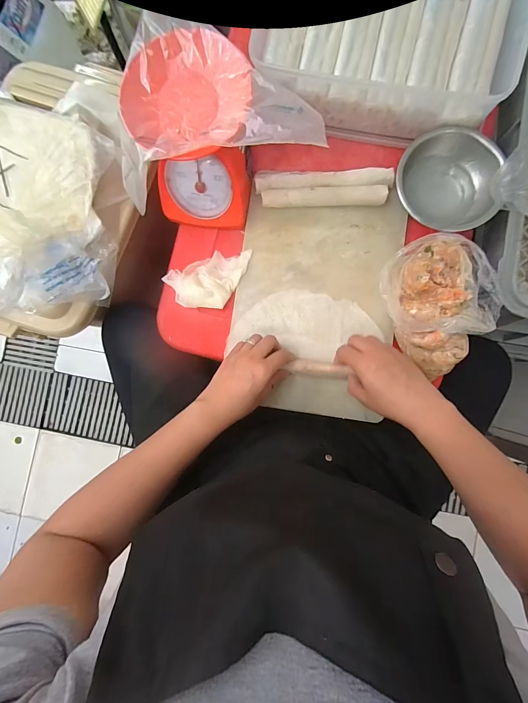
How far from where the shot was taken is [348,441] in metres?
0.48

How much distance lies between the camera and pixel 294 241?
518 millimetres

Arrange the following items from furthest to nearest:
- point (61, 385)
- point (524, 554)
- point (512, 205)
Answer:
point (61, 385), point (512, 205), point (524, 554)

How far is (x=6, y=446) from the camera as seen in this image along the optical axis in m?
1.12

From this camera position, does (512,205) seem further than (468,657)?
Yes

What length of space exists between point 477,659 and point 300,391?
13.59 inches

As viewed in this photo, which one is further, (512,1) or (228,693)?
(512,1)

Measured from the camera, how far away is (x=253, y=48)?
0.47m

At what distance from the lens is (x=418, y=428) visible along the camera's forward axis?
0.37m

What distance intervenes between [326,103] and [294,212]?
16.3 centimetres

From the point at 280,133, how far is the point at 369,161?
23.2 centimetres

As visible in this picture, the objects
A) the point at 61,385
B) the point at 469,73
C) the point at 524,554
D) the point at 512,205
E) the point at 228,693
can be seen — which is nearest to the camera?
the point at 228,693

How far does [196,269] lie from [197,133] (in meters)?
0.19

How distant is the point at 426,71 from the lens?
18.24 inches

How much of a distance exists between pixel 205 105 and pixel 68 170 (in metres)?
0.24

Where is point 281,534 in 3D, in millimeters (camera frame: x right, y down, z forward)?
(11, 119, 201)

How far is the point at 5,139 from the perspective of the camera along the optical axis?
46.0 cm

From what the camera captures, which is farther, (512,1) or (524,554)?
(512,1)

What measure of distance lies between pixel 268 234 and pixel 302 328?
0.554 ft

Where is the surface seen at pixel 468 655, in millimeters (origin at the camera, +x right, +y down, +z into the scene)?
(112, 166, 169)

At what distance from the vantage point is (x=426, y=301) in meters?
0.42

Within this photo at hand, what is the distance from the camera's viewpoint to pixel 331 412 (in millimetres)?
491

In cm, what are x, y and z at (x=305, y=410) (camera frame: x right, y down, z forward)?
(6.5, 9.3, 48.7)
